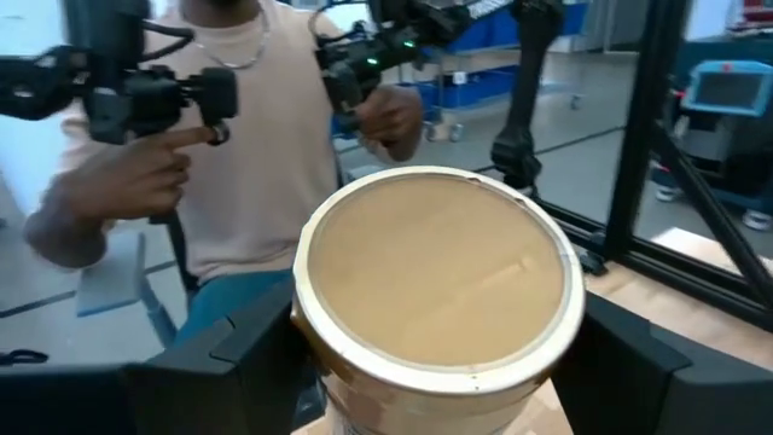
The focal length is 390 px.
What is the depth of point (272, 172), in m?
0.710
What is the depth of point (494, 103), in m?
4.907
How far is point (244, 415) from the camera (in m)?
0.062
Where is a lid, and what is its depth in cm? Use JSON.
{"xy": [441, 272], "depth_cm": 8.5}
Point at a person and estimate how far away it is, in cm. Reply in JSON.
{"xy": [243, 181], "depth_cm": 69.3}
